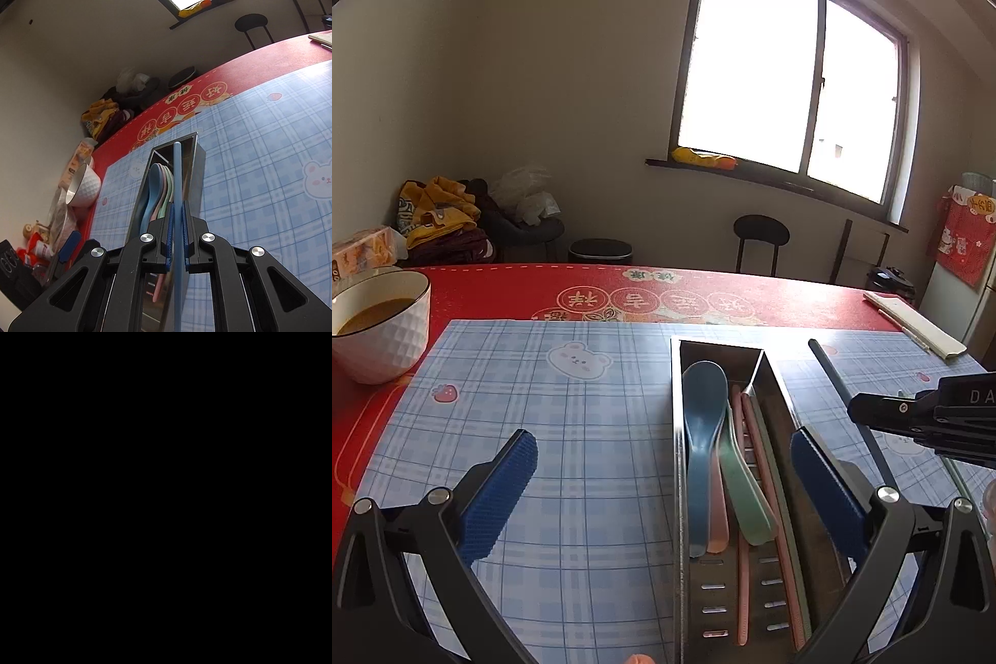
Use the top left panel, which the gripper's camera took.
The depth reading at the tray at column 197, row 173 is 209 millimetres.
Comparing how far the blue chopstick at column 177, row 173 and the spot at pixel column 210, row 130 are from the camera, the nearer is the blue chopstick at column 177, row 173.
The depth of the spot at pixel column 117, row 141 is 579 millimetres.
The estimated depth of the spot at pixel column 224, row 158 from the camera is 219 millimetres.
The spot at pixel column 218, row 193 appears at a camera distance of 196 millimetres.
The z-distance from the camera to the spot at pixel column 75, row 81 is 965 millimetres.
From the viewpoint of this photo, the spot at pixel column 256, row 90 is 242 millimetres away.
